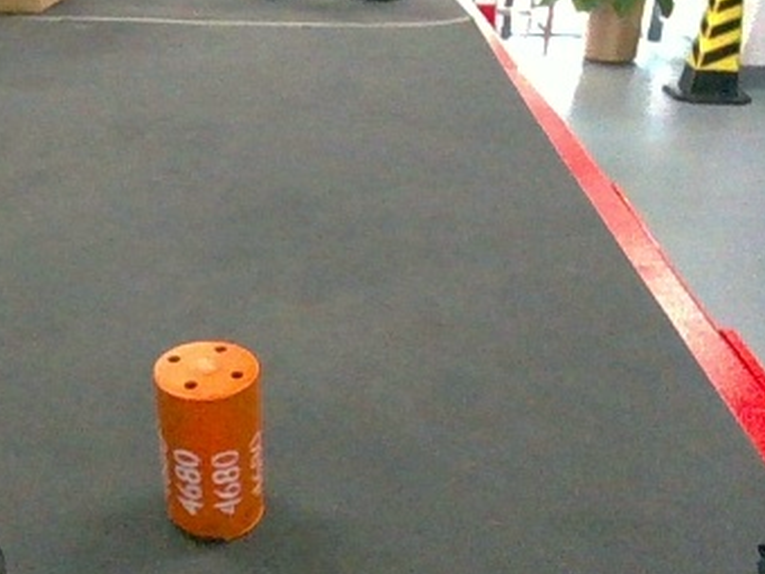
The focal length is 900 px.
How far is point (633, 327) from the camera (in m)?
0.571
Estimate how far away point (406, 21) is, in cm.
143.6
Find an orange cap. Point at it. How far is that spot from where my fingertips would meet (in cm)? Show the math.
Where the fingertips would meet: at (368, 520), depth ≈ 10.1 cm
Orange cap: at (210, 437), depth ≈ 36.7 cm
Ahead = object depth - fingertip depth = 36.7 - 10.1 = 26.6 cm
Right of the fingertips ≈ -4.1 cm
Down from the fingertips ≈ 2.6 cm
Total distance = √(ahead² + right² + down²) = √(26.6² + (-4.1)² + 2.6²) = 27.0 cm
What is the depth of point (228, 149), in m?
0.883
